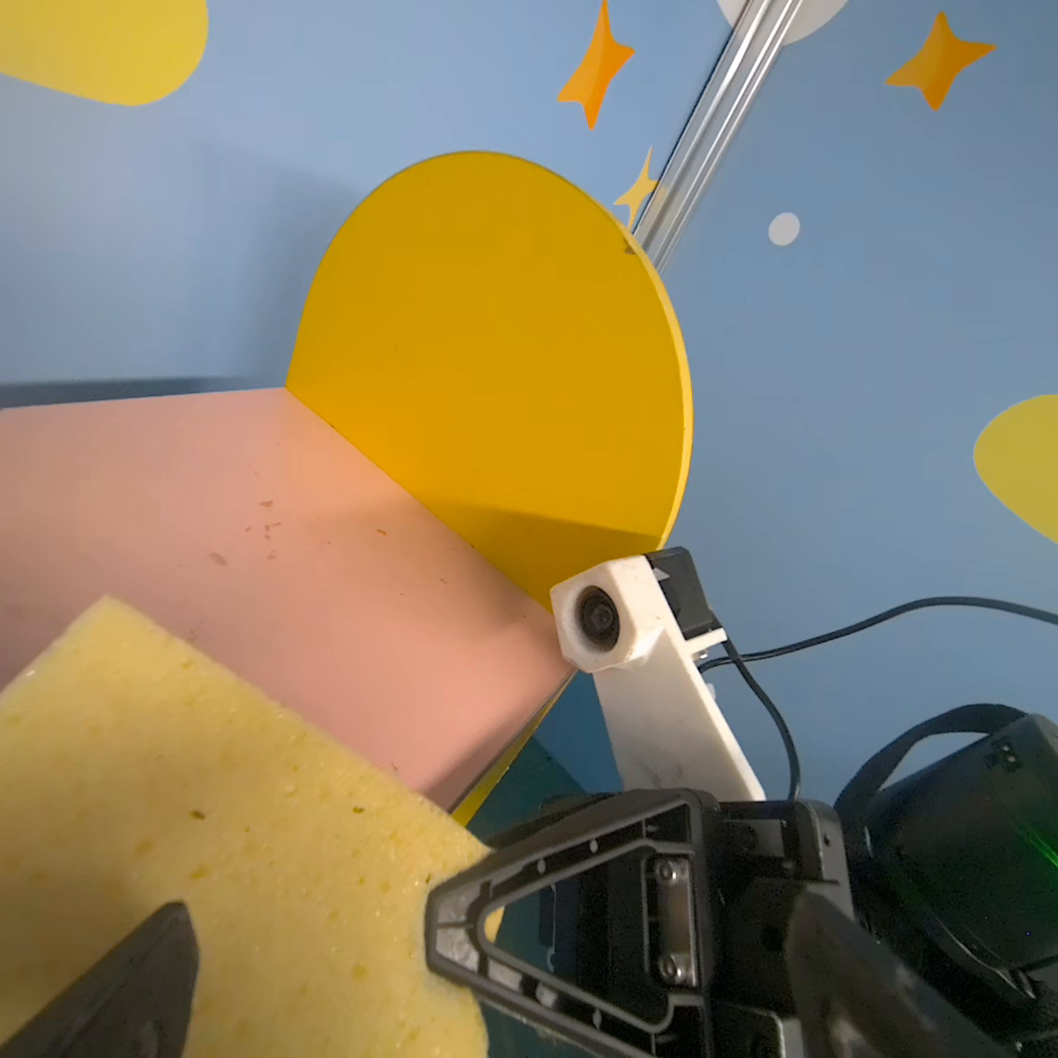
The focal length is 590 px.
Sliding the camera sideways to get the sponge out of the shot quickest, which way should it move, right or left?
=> Right.
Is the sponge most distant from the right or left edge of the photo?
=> Right.
